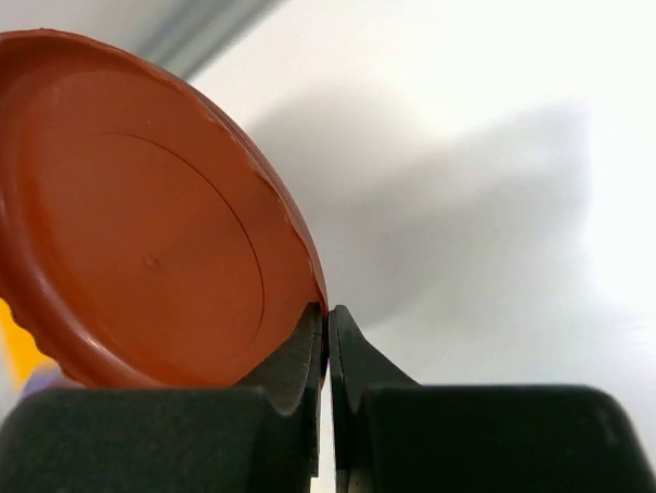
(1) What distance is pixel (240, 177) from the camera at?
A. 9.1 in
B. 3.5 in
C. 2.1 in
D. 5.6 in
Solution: D
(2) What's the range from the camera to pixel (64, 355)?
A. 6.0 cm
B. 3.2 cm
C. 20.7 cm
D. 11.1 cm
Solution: C
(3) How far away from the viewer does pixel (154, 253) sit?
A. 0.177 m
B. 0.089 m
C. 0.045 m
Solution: A
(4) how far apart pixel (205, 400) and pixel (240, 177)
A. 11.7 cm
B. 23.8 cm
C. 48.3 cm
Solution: A
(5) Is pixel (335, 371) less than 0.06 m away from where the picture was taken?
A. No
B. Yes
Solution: A
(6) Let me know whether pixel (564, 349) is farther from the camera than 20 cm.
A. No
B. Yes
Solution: B
